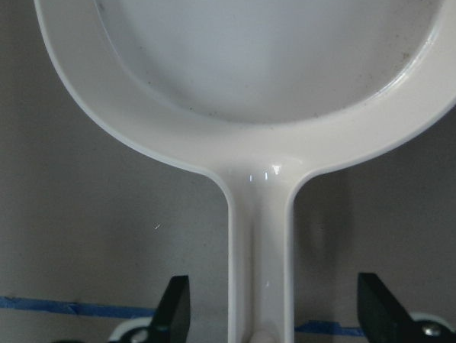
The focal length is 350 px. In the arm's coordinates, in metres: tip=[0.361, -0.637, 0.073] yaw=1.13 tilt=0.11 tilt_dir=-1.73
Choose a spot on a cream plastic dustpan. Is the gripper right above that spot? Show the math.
Cream plastic dustpan: pixel (252, 54)
Where the gripper would land: (274, 253)
Gap right in the image ≈ -0.012 m
Gap up in the image ≈ 0.113 m
Image right, in the arm's axes = (cos(yaw), sin(yaw)) = (cos(1.13), sin(1.13)) = (0.427, 0.904)
Image up, in the arm's axes = (-sin(yaw), cos(yaw)) = (-0.904, 0.427)
Move = gap right × image right + gap up × image up = -0.012 × (0.427, 0.904) + 0.113 × (-0.904, 0.427) = (-0.107, 0.037) m
New position = tip + move = (0.361, -0.637) + (-0.107, 0.037) = (0.254, -0.600) m
Distance to move = √((-0.107)² + 0.037²) = 0.113 m
Lined up (within 0.02 m)? 0.113 ≥ 0.02, so no
